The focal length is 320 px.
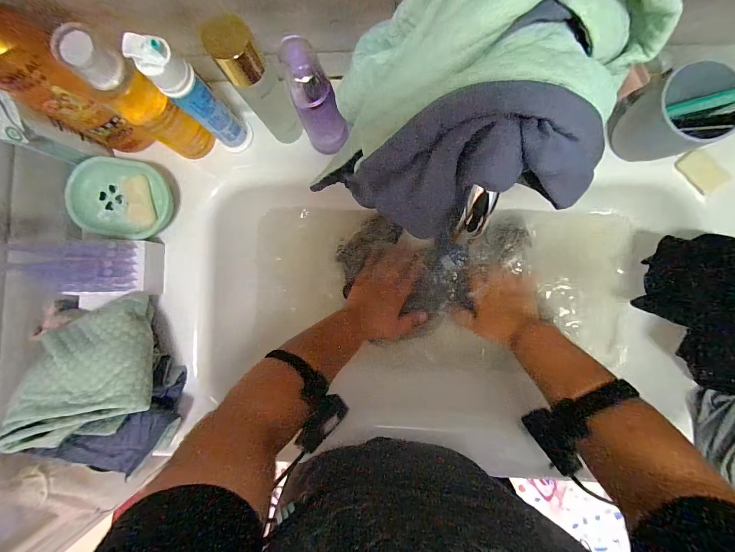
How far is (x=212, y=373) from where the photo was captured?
464mm

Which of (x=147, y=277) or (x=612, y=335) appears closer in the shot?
(x=147, y=277)

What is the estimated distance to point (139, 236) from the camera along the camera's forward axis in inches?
16.13

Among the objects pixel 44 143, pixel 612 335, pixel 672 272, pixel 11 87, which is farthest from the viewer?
pixel 612 335

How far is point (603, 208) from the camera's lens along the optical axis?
47.6 centimetres

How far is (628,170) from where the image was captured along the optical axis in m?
0.43

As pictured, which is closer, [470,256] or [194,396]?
[194,396]

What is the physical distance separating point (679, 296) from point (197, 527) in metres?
0.57

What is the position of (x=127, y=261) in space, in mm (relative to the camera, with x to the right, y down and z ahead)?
(-299, -18, 401)

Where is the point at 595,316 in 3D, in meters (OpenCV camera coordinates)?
(0.356, 0.063, 0.502)

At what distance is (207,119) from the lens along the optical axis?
357 mm

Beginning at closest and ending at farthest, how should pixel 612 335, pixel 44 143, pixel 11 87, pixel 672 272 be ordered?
pixel 11 87 → pixel 44 143 → pixel 672 272 → pixel 612 335

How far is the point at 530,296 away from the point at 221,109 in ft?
1.61

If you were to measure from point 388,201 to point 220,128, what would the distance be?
27.2 centimetres

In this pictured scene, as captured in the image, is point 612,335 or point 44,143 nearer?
point 44,143

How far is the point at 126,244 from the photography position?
404mm

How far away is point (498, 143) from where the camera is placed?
0.18m

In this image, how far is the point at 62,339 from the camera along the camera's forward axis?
38.0 cm

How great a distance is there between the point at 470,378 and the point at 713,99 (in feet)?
1.33

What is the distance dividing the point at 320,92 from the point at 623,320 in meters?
0.52

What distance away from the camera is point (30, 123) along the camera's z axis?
0.34 m

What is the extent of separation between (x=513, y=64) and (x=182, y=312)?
0.47 meters

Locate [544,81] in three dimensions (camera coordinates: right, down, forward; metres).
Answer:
(0.087, -0.095, 0.157)
